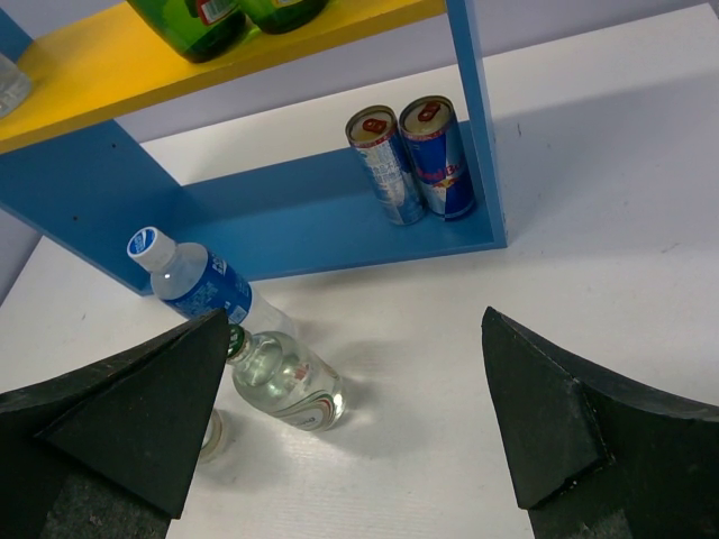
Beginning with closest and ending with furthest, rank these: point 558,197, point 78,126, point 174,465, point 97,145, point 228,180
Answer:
point 174,465 < point 78,126 < point 558,197 < point 97,145 < point 228,180

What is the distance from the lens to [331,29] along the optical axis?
0.284 meters

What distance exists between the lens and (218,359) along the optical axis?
0.460 ft

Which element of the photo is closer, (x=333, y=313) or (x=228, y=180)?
(x=333, y=313)

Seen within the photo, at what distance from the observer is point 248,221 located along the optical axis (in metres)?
0.622

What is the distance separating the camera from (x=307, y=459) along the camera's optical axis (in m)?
0.423

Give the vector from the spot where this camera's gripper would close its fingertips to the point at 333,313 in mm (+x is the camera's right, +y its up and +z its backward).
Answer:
(-35, -34, -352)

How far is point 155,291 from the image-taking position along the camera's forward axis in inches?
14.89

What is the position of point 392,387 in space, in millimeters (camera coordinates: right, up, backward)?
(23, -118, -432)

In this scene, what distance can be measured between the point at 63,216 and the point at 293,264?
281 millimetres

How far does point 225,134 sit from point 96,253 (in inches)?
12.68

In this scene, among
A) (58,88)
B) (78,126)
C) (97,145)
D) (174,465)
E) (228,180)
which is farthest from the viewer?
(228,180)

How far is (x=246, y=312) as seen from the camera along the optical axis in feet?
1.380

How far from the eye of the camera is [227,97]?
765 mm

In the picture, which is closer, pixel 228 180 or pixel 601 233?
pixel 601 233

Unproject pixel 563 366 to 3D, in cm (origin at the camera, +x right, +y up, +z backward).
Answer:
(4.1, -2.1, -9.3)

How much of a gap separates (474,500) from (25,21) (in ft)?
2.906

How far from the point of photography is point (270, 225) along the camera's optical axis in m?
0.602

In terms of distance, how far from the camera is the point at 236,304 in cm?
40.7

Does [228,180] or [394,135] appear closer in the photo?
[394,135]

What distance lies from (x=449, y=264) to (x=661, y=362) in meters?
0.212

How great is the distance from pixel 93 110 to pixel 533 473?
40.5 centimetres

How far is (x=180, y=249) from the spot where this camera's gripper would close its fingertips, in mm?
273

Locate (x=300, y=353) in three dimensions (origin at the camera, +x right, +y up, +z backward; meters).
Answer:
(-0.055, -0.070, -0.360)

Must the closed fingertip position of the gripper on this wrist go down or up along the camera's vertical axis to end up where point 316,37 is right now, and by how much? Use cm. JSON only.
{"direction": "up", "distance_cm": 17.0}

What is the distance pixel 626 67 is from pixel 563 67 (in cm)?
7.5

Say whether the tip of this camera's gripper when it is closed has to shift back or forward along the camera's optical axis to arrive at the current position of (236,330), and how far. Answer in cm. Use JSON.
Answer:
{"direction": "forward", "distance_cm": 16.9}
